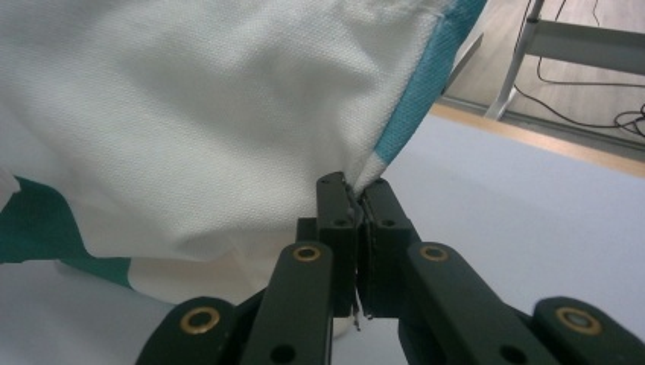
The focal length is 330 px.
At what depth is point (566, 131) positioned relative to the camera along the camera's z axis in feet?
4.609

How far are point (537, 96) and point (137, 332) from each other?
1.895 m

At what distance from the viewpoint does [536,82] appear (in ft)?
5.554

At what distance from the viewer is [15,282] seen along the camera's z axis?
0.236 m

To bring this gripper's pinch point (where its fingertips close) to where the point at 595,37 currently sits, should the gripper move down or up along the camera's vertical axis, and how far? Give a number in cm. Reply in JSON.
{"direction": "up", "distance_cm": 56.5}

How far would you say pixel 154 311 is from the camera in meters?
0.217

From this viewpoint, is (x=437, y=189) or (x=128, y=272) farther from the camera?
(x=437, y=189)

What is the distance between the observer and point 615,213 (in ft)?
0.854

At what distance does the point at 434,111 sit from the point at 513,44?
2122mm

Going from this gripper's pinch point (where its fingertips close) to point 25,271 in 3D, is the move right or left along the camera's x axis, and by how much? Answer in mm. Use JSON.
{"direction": "left", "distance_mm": 227}

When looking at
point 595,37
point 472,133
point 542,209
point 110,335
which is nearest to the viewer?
point 110,335

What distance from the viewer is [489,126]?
38.7 cm

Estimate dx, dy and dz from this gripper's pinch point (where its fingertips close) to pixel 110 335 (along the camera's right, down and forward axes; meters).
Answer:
(-0.142, 0.088, 0.094)

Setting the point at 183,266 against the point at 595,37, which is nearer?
the point at 183,266

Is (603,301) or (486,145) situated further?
(486,145)

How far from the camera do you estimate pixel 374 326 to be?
0.206 m

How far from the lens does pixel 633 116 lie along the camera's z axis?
4.823 ft

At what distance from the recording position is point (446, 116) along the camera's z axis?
0.401m

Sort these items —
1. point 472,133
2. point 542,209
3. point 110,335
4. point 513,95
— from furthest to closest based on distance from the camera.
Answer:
point 513,95 > point 472,133 > point 542,209 > point 110,335

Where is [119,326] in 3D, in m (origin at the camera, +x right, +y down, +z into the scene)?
(-0.130, 0.092, 0.210)

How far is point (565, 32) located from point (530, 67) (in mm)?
567

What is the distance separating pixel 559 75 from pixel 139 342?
2180 mm

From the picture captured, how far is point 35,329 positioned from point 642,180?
1.577 ft

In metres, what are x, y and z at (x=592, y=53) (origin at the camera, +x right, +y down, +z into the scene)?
(1.057, -0.504, 1.276)

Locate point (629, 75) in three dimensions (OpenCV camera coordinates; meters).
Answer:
(1.618, -0.568, 1.726)

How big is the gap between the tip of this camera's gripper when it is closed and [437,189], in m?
0.196

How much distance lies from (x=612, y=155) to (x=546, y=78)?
1.717 m
